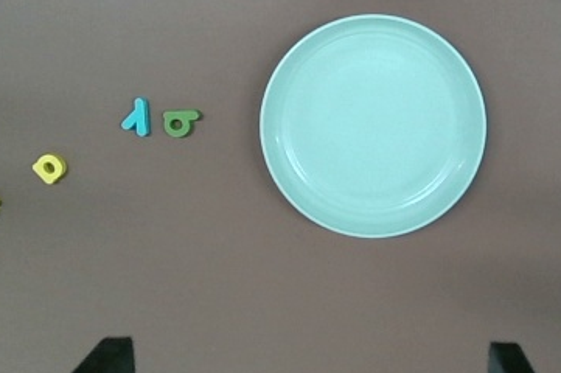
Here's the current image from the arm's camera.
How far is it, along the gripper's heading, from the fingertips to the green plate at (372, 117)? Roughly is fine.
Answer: Approx. 39cm
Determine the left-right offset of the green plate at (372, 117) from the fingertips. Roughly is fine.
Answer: 3cm to the right
